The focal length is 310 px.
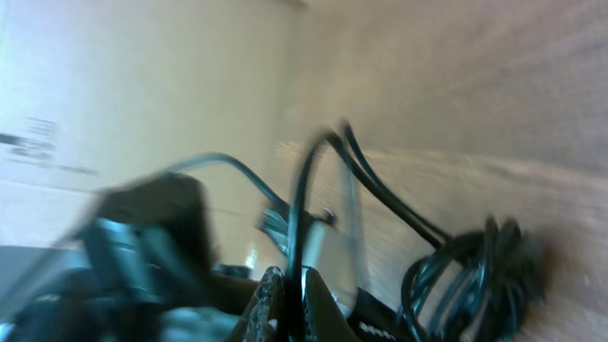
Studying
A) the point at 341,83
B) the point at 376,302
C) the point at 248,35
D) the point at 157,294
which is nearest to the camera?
the point at 157,294

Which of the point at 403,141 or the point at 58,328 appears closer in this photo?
the point at 58,328

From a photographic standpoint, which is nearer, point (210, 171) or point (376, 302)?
point (376, 302)

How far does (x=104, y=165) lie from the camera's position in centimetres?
75.8

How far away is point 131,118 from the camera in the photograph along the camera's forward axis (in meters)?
0.768

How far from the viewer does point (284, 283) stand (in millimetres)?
81

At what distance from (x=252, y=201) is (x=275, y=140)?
0.186 m

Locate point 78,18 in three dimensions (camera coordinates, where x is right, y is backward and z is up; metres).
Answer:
(-0.515, -0.698, 0.347)

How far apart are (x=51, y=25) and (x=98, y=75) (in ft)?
0.436

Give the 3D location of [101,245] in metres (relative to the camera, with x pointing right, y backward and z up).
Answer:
(-0.110, -0.168, -0.041)

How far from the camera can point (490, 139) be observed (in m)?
0.255

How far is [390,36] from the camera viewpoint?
42.1 centimetres

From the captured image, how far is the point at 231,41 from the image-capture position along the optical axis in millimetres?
827

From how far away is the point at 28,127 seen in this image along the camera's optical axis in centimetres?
69.9

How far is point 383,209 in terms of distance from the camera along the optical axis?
0.371 meters

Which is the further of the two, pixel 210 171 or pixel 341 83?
pixel 210 171

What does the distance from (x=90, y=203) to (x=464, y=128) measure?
2.728 feet

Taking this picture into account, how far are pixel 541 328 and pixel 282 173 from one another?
0.610 m

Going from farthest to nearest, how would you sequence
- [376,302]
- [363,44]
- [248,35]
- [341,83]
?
[248,35], [341,83], [363,44], [376,302]

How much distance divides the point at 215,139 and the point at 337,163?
1.494 ft

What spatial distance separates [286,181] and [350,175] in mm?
289

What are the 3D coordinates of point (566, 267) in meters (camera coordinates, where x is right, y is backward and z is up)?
(0.162, -0.193, -0.060)

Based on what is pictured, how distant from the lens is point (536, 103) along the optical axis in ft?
0.742
